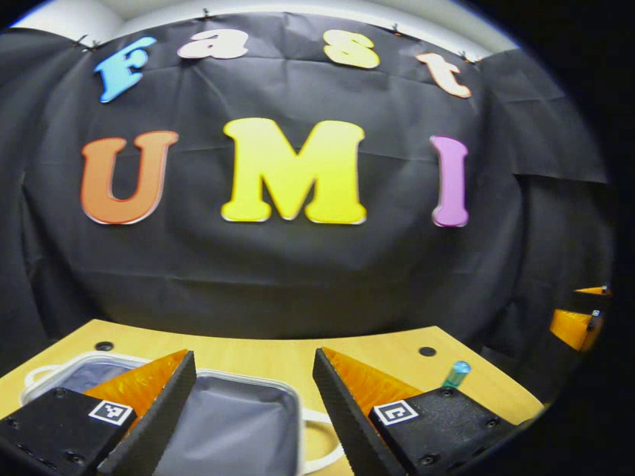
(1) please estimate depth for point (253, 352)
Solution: 0.518 m
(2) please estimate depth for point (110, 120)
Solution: 0.462 m
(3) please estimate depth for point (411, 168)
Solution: 0.624 m
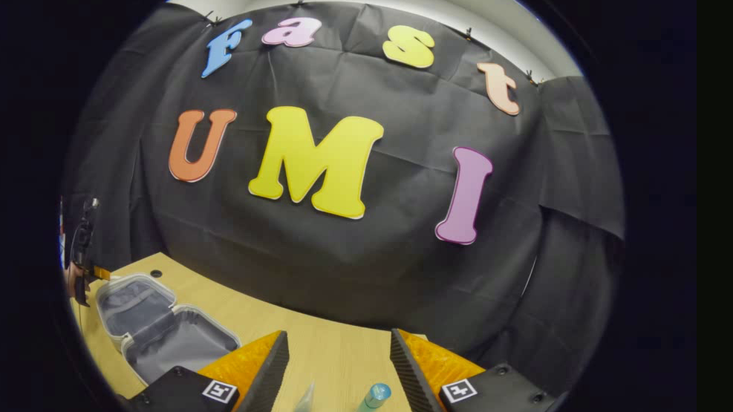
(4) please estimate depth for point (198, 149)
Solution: 0.675 m
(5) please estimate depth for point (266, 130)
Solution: 0.663 m
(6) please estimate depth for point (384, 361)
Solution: 0.507 m
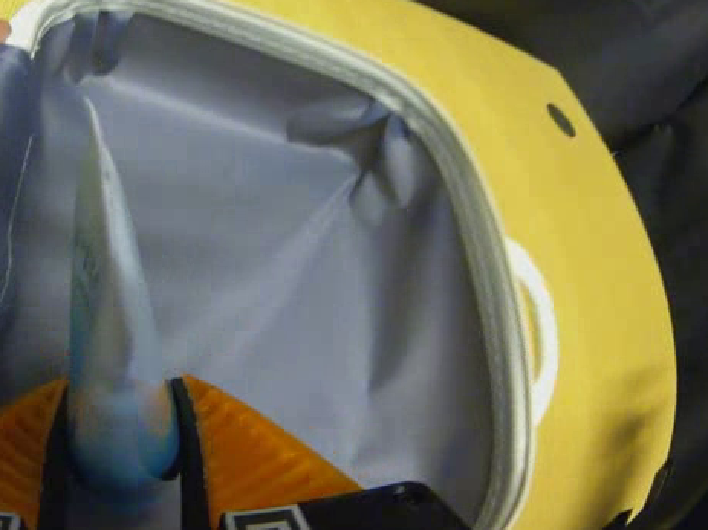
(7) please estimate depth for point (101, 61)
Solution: 0.180 m
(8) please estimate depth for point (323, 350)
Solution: 0.221 m
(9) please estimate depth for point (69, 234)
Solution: 0.158 m
